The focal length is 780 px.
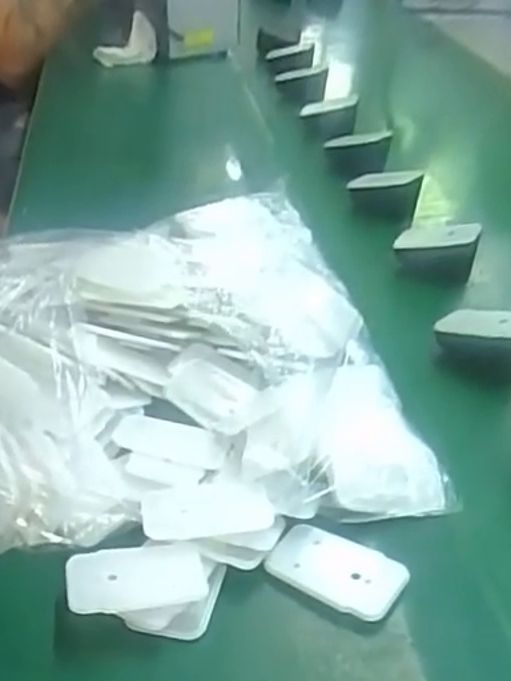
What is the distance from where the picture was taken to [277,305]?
0.546m

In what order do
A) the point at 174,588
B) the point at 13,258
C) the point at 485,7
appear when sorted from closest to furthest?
the point at 174,588 < the point at 13,258 < the point at 485,7

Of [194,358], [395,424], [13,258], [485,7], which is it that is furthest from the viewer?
[485,7]

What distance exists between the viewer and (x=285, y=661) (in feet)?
1.186

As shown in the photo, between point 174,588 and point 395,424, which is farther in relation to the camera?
point 395,424

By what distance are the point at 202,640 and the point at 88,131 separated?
3.434ft

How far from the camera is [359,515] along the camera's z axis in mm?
431

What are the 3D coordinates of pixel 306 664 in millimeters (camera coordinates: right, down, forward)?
(25, 156, 361)

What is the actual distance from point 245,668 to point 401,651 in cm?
7.6

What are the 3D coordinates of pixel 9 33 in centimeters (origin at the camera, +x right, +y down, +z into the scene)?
(-35.3, -42.6, 117.8)

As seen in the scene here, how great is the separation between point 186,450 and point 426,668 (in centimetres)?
18.4

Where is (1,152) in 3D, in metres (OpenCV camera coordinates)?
(-0.415, -0.298, 1.312)

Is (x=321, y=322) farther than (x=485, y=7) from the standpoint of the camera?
No

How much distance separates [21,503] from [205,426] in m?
0.134

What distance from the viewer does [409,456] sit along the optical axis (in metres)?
0.460

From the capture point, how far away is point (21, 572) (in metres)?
0.394

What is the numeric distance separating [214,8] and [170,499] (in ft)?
2.889

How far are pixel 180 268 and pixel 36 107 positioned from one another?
0.861 metres

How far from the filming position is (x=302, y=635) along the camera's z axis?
0.375 meters

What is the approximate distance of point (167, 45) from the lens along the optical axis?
1.188m

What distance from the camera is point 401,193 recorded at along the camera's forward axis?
31.86 inches

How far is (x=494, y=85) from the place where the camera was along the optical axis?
116.4 cm

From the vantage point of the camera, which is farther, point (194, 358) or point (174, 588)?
point (194, 358)
